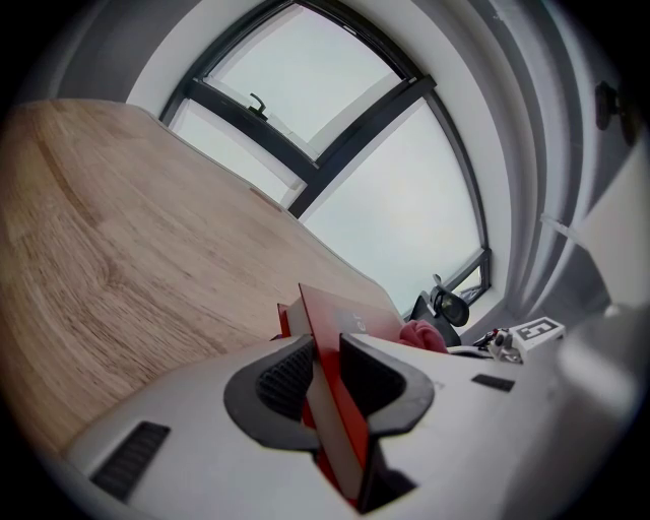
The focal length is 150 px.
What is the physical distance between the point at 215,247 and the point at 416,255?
1.299 metres

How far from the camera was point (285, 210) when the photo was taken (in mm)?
492

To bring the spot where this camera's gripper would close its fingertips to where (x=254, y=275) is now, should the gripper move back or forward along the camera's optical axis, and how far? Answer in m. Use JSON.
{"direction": "forward", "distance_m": 0.079}

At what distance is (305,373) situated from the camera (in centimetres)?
8.8

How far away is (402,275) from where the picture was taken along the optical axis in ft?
3.982

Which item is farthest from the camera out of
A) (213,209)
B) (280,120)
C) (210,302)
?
(280,120)

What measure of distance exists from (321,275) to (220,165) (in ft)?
1.449

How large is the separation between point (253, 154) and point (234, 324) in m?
0.842

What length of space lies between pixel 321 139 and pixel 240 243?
2.461ft

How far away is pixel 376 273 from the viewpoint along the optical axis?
1.163 metres

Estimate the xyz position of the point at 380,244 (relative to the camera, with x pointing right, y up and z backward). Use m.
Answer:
(0.389, 0.102, -1.030)

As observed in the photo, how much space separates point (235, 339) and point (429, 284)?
1666 millimetres

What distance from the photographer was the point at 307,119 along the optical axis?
61.4 centimetres

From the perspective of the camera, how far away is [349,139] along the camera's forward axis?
23.92 inches

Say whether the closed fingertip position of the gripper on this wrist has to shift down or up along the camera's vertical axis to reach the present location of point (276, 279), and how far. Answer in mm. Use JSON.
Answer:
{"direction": "up", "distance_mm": 22}

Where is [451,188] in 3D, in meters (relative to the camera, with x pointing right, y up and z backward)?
(0.916, 0.510, -0.862)

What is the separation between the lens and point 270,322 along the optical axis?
0.513 ft

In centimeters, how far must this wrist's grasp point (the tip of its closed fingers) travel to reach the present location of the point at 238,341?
8.7

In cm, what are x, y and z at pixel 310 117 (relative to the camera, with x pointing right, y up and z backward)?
(-7.3, 71.8, -60.9)

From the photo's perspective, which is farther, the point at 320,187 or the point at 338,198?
the point at 338,198

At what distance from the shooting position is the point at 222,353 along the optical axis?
0.098 meters

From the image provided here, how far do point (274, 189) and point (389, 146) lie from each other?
27.17 inches

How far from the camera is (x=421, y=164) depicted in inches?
30.41

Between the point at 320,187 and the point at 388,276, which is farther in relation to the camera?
the point at 388,276

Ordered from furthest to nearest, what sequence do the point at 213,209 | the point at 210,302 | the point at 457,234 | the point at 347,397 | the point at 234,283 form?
1. the point at 457,234
2. the point at 213,209
3. the point at 234,283
4. the point at 210,302
5. the point at 347,397

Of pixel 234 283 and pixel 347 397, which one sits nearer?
pixel 347 397

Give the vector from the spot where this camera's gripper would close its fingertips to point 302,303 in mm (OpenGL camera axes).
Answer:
(-27, 17, -13)
